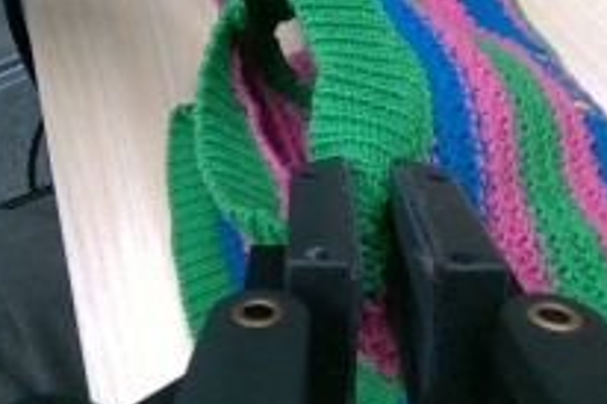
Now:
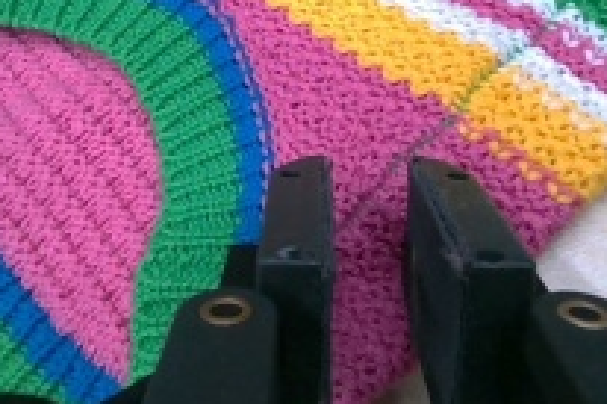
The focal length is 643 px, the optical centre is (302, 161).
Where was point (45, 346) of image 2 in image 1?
hidden
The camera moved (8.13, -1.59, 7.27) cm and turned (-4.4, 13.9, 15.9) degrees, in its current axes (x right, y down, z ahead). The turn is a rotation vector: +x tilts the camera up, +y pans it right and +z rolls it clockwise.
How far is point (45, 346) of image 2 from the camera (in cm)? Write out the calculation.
Match in image 1: hidden, so can't triangulate
Depth by eye ≈ 9.5 cm
